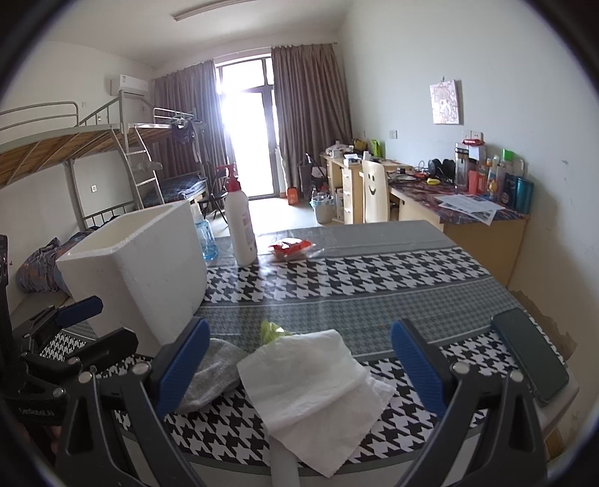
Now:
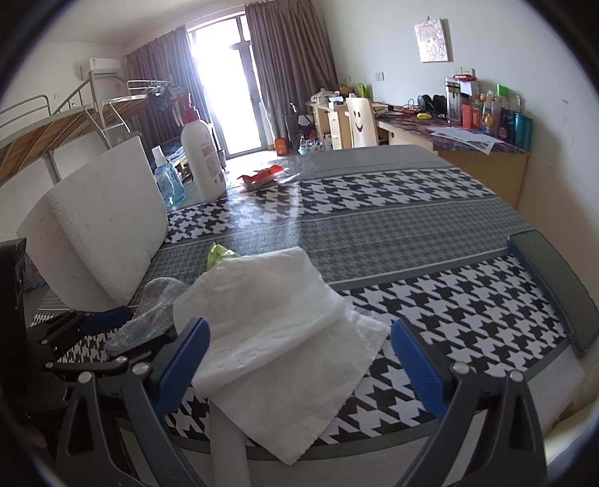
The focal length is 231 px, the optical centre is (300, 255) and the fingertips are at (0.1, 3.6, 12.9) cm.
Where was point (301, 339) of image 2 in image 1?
[338, 396]
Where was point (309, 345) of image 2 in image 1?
[341, 400]
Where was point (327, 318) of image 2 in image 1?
[354, 383]
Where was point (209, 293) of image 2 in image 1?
[271, 362]
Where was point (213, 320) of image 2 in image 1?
[274, 381]
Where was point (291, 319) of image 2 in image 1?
[331, 382]
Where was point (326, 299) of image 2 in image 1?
[354, 369]
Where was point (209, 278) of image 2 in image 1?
[270, 351]
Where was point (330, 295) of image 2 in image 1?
[356, 367]
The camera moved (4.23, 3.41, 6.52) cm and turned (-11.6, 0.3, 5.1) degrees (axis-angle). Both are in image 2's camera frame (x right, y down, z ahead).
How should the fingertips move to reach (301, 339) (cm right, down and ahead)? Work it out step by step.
In image 1: (338, 396)
Lens distortion: too large to triangulate
Depth by eye ≈ 13.3 cm
Right of the camera ≈ 0.1 cm
Down from the camera ≈ 5.1 cm
Offset = (right, down, depth) - fingertips = (0.1, 5.1, 13.3) - (0.1, 3.6, 12.9) = (0.0, 1.5, 0.4) cm
Between the fingers? maybe
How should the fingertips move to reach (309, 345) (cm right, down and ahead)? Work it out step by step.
In image 1: (341, 400)
Lens distortion: too large to triangulate
Depth by eye ≈ 13.8 cm
Right of the camera ≈ 0.6 cm
Down from the camera ≈ 5.7 cm
Offset = (right, down, depth) - fingertips = (0.6, 5.7, 13.8) - (0.1, 3.6, 12.9) = (0.5, 2.1, 0.9) cm
Between the fingers? no
